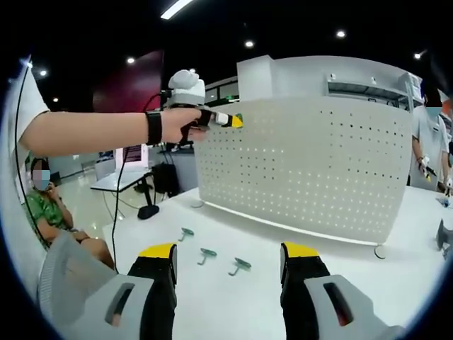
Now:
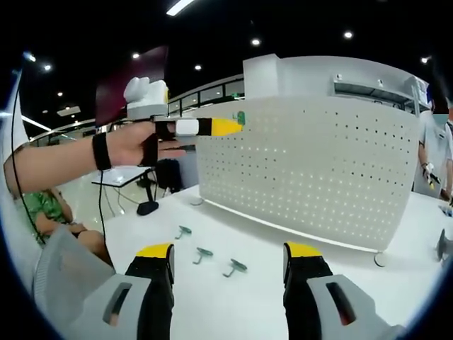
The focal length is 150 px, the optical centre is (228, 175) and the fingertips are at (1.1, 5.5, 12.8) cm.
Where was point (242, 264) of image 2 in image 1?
[246, 262]
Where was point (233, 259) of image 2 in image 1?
[237, 258]
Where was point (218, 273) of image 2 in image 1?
[222, 273]
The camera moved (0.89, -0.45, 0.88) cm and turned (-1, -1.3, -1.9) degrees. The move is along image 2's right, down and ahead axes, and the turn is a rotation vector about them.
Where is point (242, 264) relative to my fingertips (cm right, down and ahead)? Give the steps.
In image 1: (246, 262)
Lens distortion: too large to triangulate
Estimated depth: about 27.8 cm
Right of the camera: about 2.8 cm
Down from the camera: about 19.0 cm
Offset = (right, down, depth) - fingertips = (2.8, 19.0, 27.8) - (1.1, 5.5, 12.8) = (1.7, 13.5, 15.0) cm
If I closed now, would that point be between the fingertips? no
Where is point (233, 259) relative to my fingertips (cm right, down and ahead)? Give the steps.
In image 1: (237, 258)
Lens distortion: too large to triangulate
Estimated depth: about 29.3 cm
Right of the camera: about 1.0 cm
Down from the camera: about 18.6 cm
Offset = (right, down, depth) - fingertips = (1.0, 18.6, 29.3) - (1.1, 5.5, 12.8) = (-0.1, 13.1, 16.5) cm
If I closed now, would that point be between the fingertips? no
